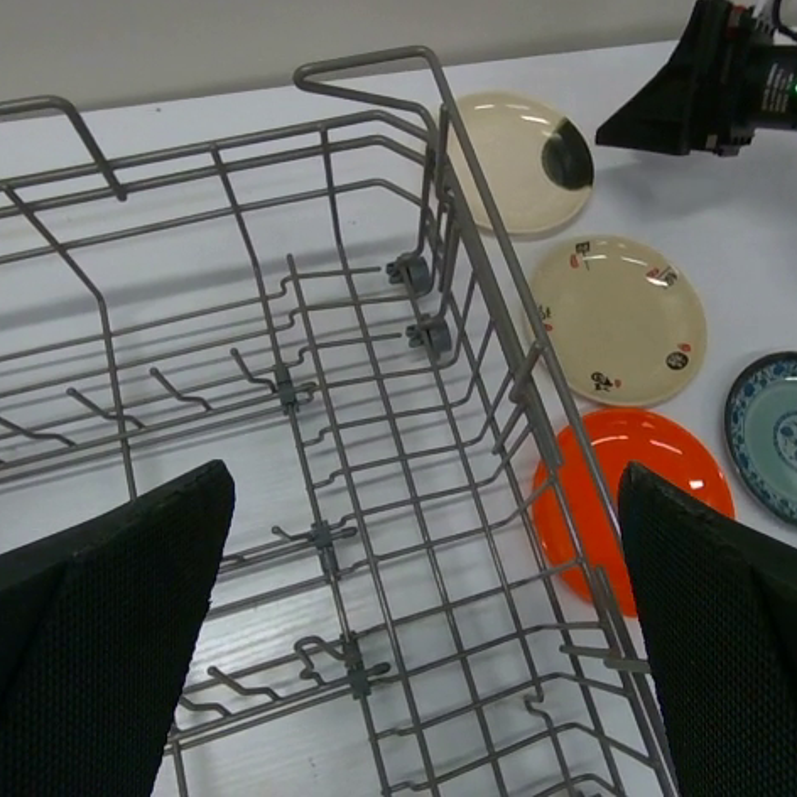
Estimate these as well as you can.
Want the orange-red plate @ 625,434 closer to the image centre? Push it from which side, left or right? Right
If the camera had to dodge the orange-red plate @ 625,434, which way should it dodge, right or left? Left
